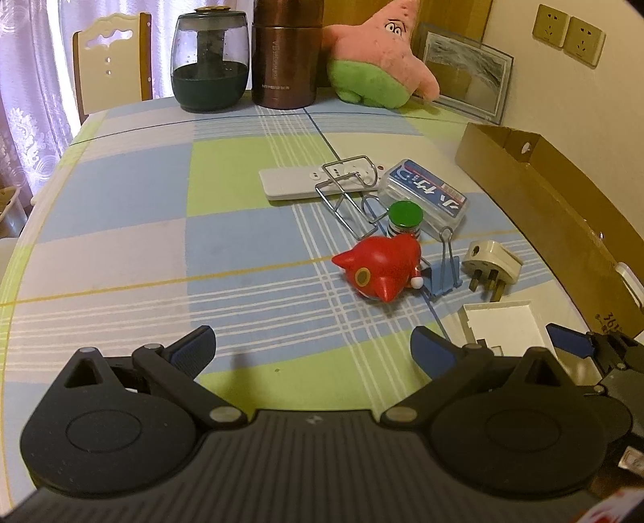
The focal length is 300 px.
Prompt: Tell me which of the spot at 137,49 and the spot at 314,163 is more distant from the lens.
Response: the spot at 137,49

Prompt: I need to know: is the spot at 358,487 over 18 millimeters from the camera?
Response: yes

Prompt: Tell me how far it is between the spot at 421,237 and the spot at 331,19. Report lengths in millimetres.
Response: about 437 millimeters

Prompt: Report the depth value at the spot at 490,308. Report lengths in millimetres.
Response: about 221 millimeters

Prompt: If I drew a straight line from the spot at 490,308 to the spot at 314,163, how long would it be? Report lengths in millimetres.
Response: about 240 millimeters

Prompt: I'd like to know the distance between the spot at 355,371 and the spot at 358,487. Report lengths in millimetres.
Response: about 146 millimeters

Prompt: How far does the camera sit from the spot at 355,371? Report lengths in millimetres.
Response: about 181 millimeters

